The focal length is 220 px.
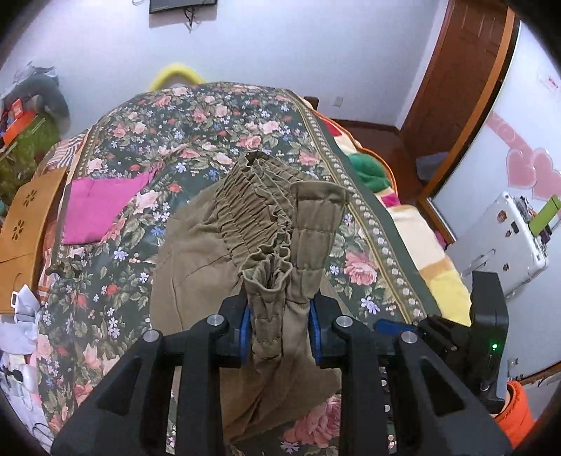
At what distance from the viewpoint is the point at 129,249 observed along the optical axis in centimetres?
25.5

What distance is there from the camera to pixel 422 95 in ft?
4.94

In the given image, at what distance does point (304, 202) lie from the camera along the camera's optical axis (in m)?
0.09

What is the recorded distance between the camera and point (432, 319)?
19.1 centimetres

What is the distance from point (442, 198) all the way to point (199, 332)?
59.53 inches

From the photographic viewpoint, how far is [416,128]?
1.72 metres

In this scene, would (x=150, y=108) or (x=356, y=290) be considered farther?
(x=150, y=108)

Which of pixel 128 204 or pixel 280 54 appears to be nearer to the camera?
pixel 128 204

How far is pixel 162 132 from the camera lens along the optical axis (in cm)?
50.9

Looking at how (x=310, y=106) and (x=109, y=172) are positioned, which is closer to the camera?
(x=109, y=172)

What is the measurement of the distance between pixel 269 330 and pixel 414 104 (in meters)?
2.44

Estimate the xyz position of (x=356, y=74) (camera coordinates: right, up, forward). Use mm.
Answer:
(621, 1255, 1379)

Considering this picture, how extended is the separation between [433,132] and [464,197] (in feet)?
3.30

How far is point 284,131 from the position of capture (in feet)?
1.70

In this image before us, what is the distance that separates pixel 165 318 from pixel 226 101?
62.0 cm

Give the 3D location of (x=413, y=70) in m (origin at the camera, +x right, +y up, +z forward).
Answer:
(1.296, 1.529, 1.396)

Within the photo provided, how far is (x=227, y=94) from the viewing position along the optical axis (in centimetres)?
57.3
